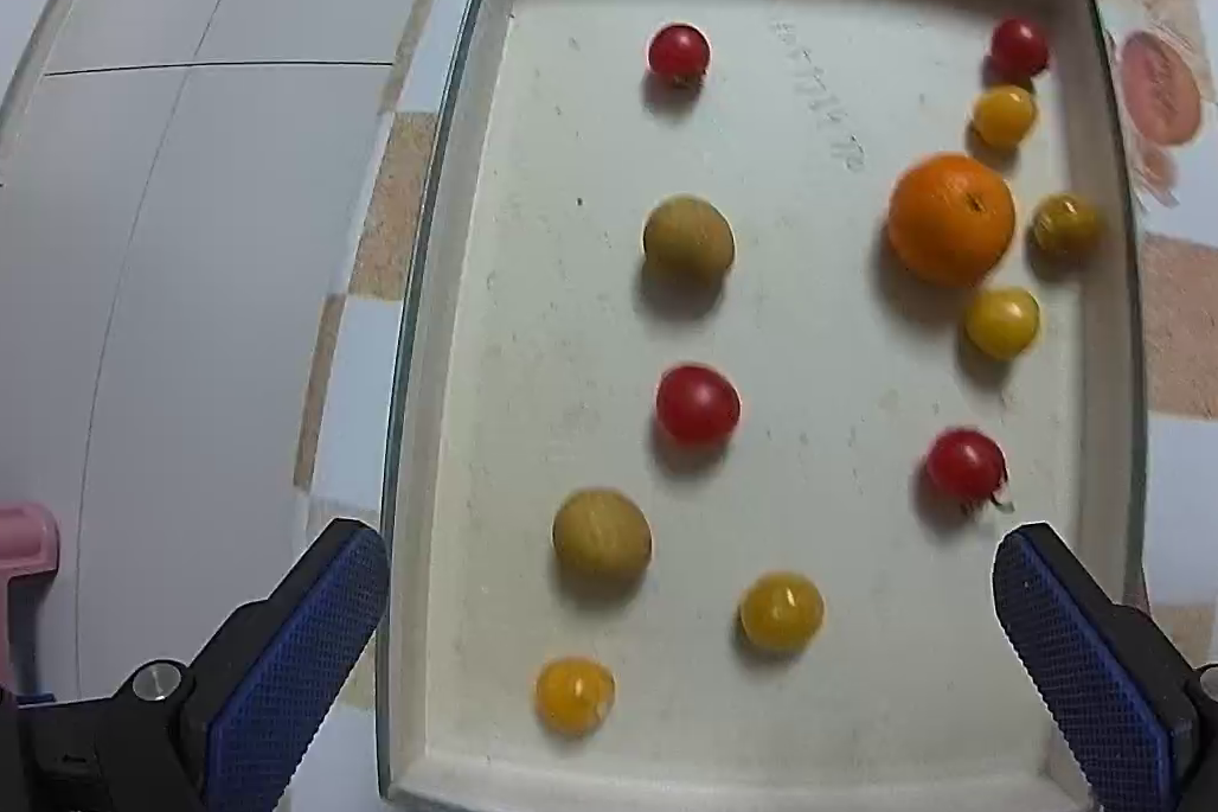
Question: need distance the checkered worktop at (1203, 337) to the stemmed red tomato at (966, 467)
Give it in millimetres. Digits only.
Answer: 120

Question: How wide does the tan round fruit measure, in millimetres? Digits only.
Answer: 26

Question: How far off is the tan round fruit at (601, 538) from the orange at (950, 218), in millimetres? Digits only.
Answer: 127

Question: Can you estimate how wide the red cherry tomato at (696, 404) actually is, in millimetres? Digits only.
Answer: 22

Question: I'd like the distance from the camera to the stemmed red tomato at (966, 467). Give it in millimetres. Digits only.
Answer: 191

